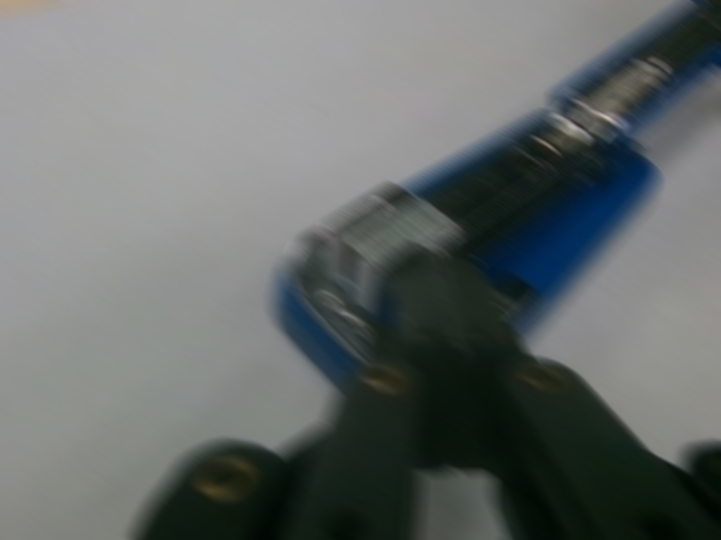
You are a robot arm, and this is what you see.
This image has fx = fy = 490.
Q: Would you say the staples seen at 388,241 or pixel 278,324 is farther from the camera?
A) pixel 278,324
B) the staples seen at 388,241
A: A)
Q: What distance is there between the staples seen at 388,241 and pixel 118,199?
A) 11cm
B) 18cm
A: A)
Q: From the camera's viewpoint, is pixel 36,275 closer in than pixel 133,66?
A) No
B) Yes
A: B)
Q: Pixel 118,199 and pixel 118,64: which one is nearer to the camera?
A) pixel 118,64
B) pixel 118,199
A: B)
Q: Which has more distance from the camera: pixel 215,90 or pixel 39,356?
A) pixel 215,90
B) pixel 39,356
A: A)
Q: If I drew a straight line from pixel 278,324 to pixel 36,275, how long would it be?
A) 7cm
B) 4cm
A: A)
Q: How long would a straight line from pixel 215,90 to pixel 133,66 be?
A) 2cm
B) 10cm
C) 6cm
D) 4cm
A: D)
